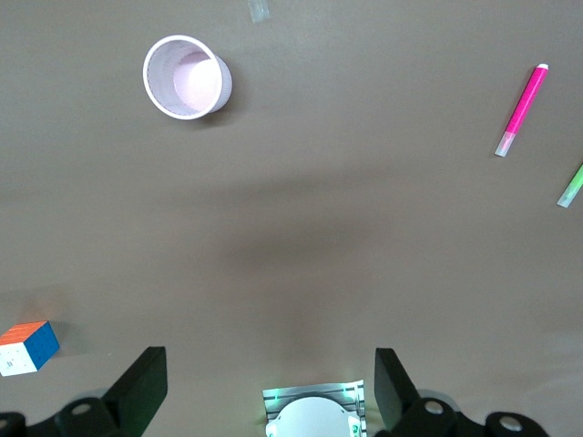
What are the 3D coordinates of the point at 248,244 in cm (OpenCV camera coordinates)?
(-7.5, 3.6, 57.5)

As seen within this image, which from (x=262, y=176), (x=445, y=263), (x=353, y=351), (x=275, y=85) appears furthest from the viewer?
(x=353, y=351)

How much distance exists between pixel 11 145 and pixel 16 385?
46.5 centimetres

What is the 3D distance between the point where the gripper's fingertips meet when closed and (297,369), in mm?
545

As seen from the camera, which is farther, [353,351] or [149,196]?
[353,351]

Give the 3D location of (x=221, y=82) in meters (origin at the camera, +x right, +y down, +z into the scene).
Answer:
(-0.088, -0.170, 0.428)

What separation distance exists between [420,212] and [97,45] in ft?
1.72

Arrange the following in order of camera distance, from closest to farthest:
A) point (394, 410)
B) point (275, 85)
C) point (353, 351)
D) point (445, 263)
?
point (394, 410) < point (275, 85) < point (445, 263) < point (353, 351)

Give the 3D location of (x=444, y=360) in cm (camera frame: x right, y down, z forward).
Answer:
(28.3, 26.2, 66.3)

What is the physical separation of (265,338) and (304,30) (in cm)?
50.1

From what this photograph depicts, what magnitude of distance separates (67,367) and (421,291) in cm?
66.4

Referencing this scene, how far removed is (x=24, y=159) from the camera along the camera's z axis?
1.713 feet

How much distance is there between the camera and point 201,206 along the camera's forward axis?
1.808 feet

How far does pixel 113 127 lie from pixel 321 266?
15.02 inches

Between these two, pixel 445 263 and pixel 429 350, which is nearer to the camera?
pixel 445 263

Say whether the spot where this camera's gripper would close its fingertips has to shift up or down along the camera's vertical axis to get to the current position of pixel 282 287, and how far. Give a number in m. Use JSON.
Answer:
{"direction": "down", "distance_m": 0.048}

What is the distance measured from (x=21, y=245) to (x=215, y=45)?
1.466ft

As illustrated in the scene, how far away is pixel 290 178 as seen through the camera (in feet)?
1.76

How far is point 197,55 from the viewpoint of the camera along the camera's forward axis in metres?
0.47

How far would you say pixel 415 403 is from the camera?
0.11 meters

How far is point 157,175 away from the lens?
1.750 ft

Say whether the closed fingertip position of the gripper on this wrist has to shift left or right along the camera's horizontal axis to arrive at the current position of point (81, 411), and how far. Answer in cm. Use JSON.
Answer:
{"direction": "left", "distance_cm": 5.2}

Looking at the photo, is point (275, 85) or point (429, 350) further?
point (429, 350)

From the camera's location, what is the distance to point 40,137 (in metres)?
0.51

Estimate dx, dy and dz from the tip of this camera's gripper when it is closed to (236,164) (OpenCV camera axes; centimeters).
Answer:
(-7.7, -14.9, 36.5)

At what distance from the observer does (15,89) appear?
19.23 inches

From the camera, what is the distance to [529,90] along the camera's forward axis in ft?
1.61
